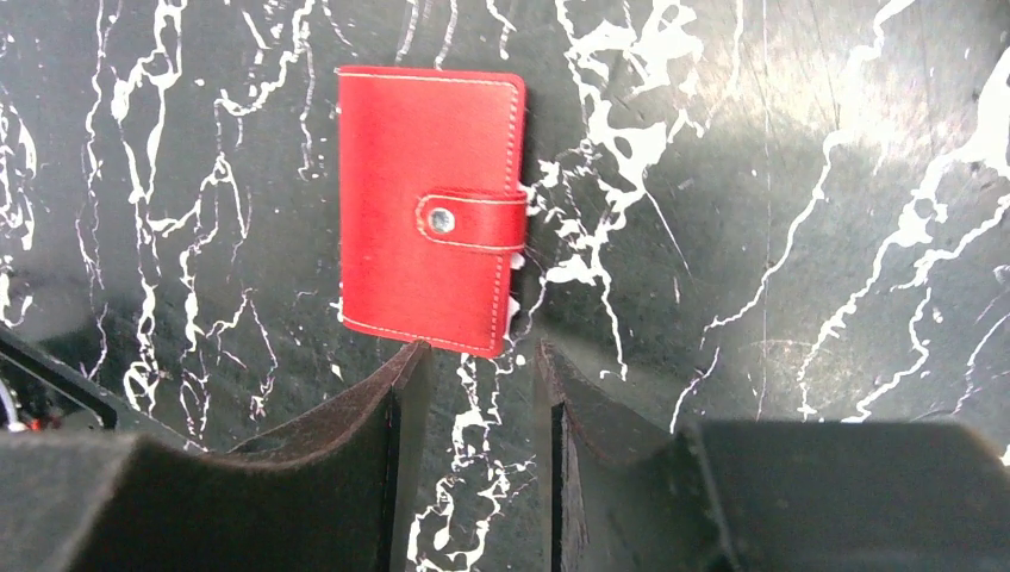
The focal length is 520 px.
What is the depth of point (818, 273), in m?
0.171
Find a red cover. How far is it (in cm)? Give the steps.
Pixel: (432, 201)
Opposite edges: (432, 70), (432, 344)
Apparent size = 344 - 70 = 274 px
True size ≈ 10.4 cm
Depth = focal length * true size / apparent size = 520 * 10.4 / 274 = 19.7 cm
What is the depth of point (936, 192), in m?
0.155
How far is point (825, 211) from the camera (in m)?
0.166
